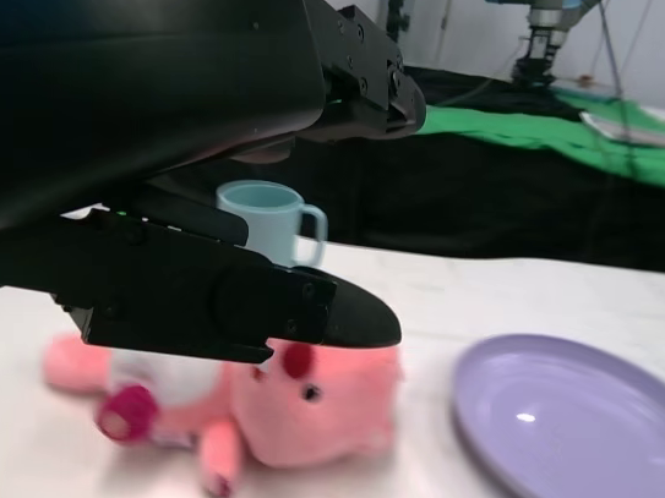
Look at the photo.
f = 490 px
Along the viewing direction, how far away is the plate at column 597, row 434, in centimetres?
It's 37.4cm away.
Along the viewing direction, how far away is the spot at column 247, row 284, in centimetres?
It's 10.5cm away.
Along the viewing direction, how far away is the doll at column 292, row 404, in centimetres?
It's 27.2cm away.
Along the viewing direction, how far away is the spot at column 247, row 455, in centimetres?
It's 32.2cm away.
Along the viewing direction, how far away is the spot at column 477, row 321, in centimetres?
It's 53.7cm away.
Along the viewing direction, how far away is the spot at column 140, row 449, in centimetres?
It's 31.5cm away.
